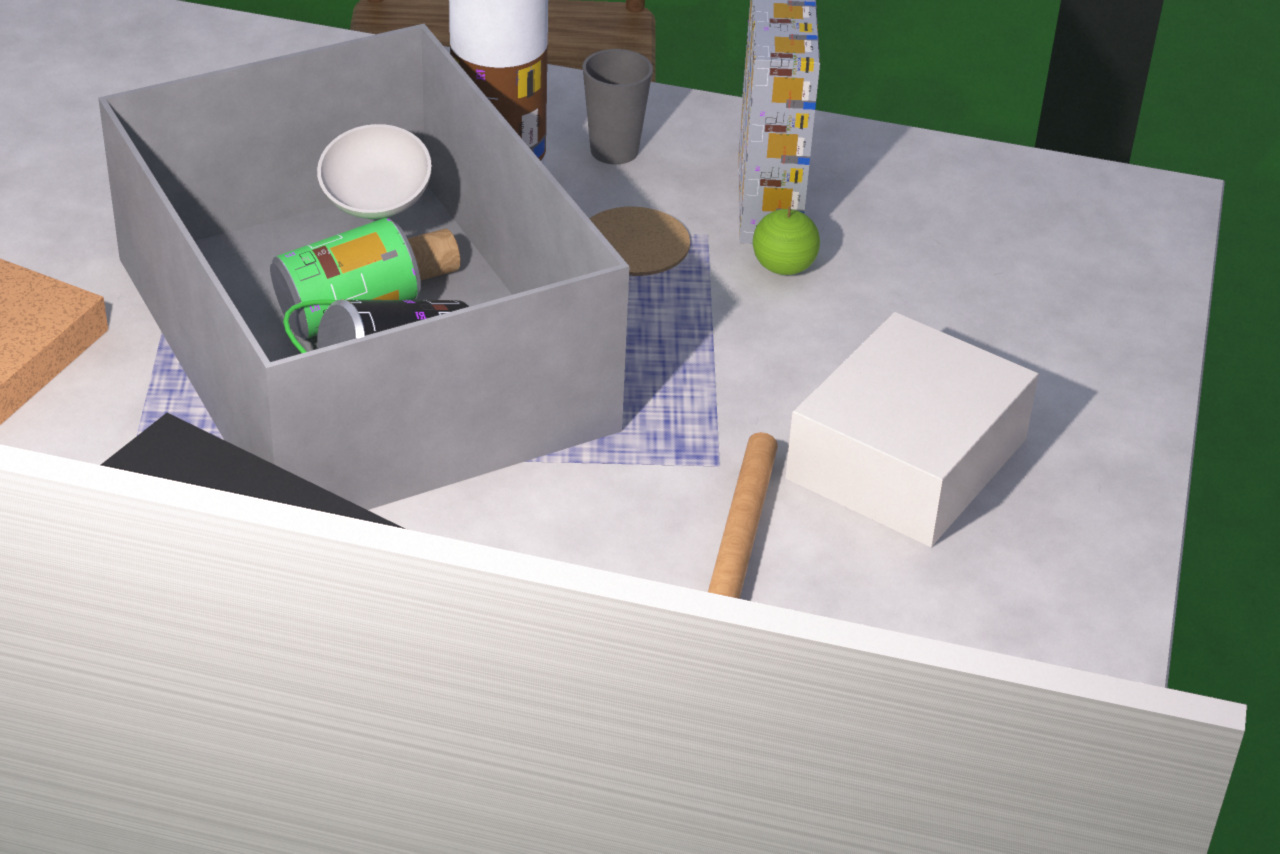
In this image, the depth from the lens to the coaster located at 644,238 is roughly 2.12 metres.
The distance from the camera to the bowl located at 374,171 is 2.02 metres.
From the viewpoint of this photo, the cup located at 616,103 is 2.17 metres away.
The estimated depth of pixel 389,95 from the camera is 2.10 metres.
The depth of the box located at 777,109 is 2.03 metres.
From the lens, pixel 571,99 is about 2.30 metres away.
